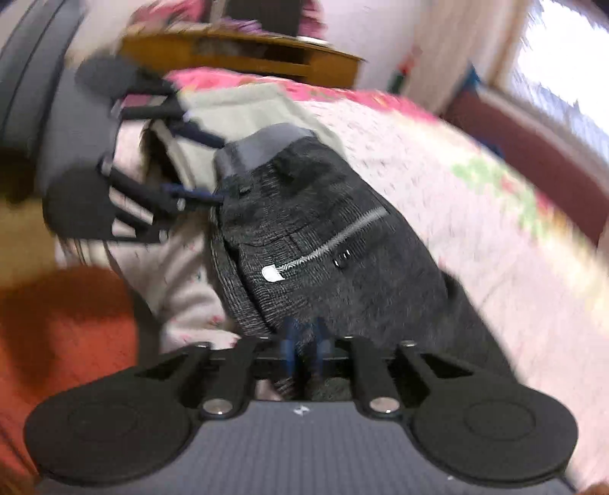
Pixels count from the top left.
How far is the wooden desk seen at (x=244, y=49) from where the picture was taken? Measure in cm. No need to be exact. 114
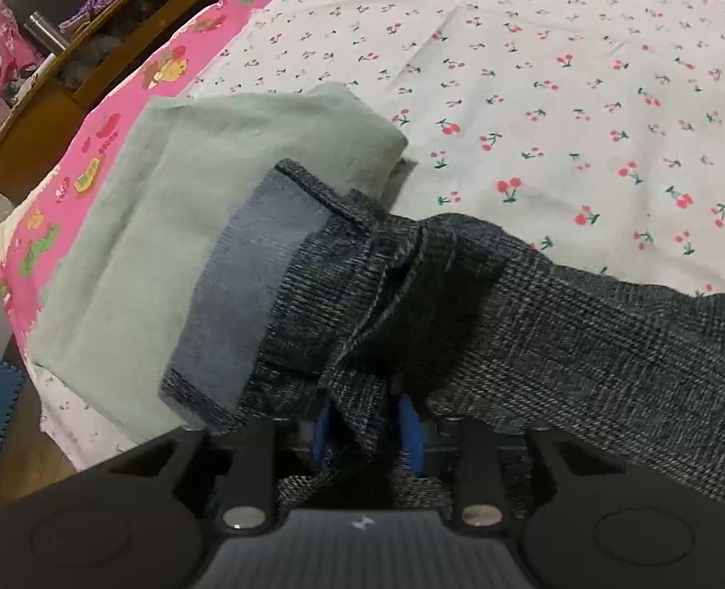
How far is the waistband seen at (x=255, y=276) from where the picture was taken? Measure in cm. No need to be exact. 16
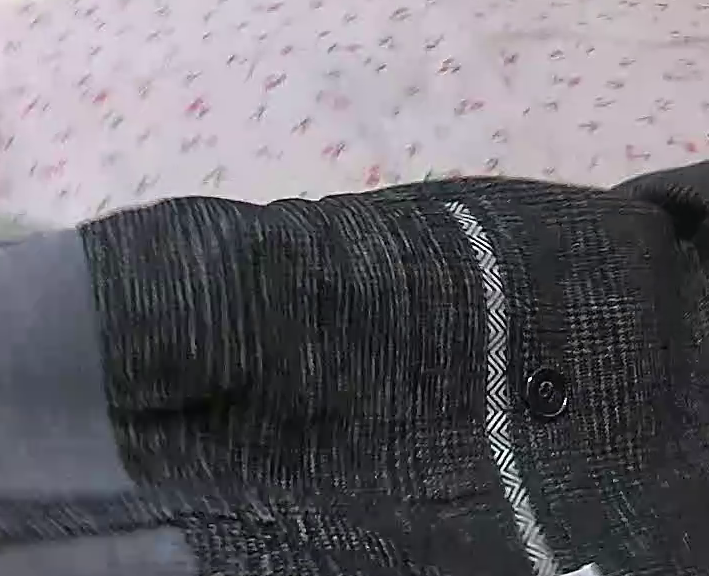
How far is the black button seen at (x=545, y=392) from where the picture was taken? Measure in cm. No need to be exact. 20
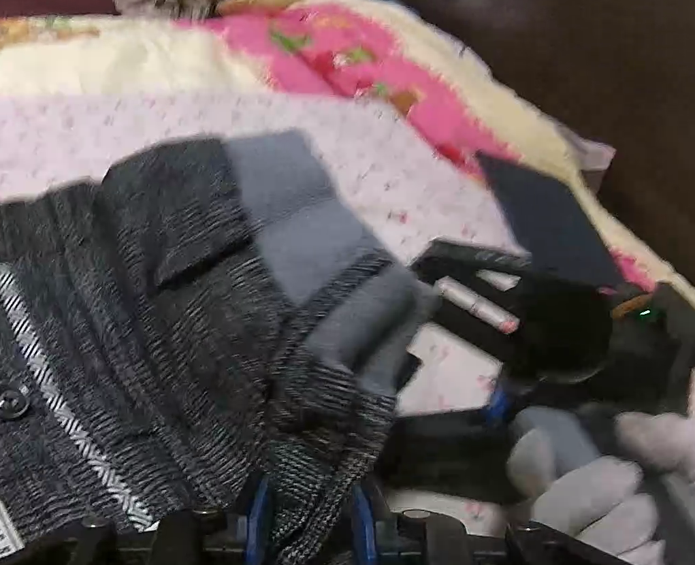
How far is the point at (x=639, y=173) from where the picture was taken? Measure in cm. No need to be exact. 82
